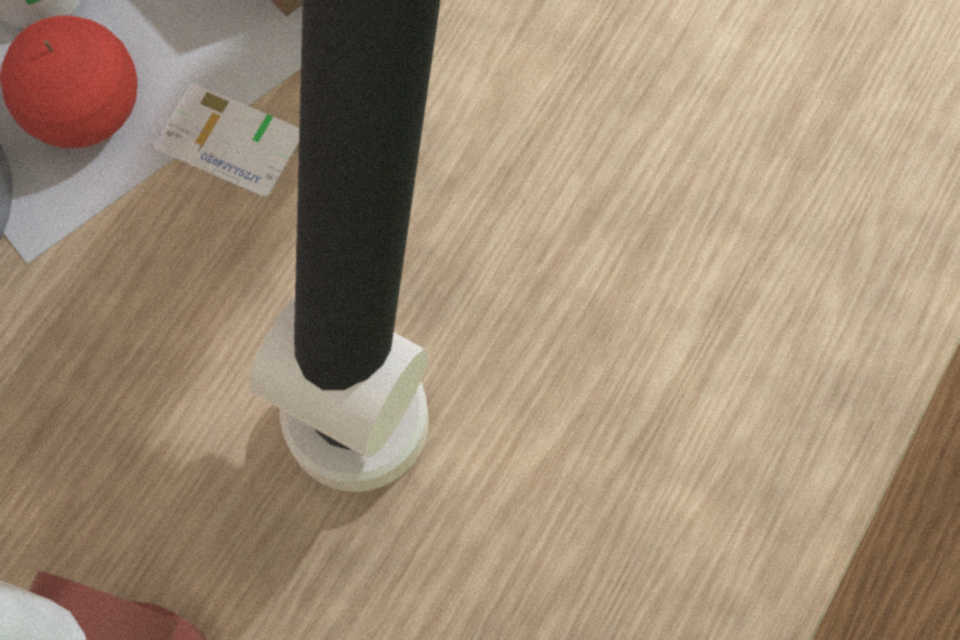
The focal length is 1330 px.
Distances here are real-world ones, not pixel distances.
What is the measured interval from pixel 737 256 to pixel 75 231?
0.43 m

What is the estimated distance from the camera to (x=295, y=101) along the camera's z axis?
89.2 cm

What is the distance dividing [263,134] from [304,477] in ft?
0.77

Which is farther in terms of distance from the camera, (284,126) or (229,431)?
(284,126)

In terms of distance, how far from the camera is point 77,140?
83.9 centimetres

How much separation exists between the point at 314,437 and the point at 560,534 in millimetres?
157

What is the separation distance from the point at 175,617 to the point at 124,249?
0.25 m

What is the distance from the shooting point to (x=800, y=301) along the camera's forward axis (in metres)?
0.84

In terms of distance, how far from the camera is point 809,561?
0.79m

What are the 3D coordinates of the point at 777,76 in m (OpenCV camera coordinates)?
(0.200, -0.164, 0.896)

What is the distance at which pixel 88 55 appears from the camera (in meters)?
0.82

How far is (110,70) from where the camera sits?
82.7 cm

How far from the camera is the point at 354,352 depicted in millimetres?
655

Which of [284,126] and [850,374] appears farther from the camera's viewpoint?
[284,126]

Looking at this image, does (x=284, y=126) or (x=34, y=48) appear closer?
(x=34, y=48)

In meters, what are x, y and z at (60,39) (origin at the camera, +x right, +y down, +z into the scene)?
(-0.258, -0.172, 0.819)

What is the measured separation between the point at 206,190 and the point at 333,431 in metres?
0.25

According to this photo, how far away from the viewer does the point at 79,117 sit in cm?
82.3

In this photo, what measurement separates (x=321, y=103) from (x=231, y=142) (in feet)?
1.25

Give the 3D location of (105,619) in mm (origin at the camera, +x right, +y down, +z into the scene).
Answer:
(-175, 140, 622)

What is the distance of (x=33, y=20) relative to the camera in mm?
894
